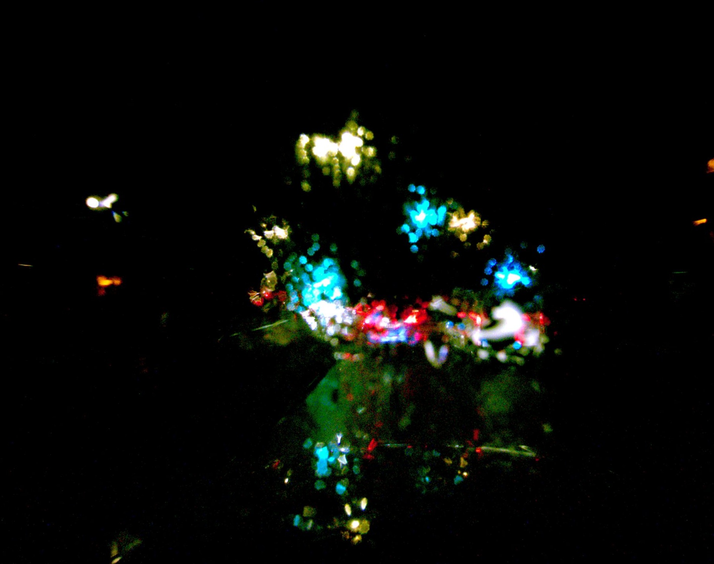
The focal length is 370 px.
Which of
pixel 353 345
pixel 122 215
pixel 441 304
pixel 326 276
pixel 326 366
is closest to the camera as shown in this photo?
pixel 326 366

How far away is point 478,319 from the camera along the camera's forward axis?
26.8 ft

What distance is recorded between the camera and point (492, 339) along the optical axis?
8044 millimetres

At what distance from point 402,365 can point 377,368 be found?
0.71m

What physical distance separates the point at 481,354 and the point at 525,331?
1109 millimetres

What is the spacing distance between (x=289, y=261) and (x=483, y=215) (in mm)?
20371

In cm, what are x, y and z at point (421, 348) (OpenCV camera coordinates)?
(178, 180, 1011)

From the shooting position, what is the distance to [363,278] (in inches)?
2737

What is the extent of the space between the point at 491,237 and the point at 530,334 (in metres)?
9.23

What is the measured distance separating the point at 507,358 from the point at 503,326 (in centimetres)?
71

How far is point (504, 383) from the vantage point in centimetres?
779

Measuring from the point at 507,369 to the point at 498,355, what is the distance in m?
0.39

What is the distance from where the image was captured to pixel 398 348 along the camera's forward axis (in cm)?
1014

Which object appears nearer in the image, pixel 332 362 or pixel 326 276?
pixel 332 362

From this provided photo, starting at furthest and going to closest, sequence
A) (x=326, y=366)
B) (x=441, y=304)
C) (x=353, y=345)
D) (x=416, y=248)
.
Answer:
(x=416, y=248) > (x=441, y=304) > (x=353, y=345) > (x=326, y=366)

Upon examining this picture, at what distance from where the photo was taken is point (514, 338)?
7.96 m

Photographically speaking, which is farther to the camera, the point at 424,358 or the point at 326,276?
the point at 326,276

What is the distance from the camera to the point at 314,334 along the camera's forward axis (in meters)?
18.7

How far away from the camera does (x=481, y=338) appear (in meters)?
8.06

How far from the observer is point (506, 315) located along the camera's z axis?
8.04 metres

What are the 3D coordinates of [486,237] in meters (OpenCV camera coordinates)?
(5.92, -2.01, 16.59)

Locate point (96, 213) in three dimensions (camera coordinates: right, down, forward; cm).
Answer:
(-1405, -366, 2245)

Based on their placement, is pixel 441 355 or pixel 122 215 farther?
pixel 122 215
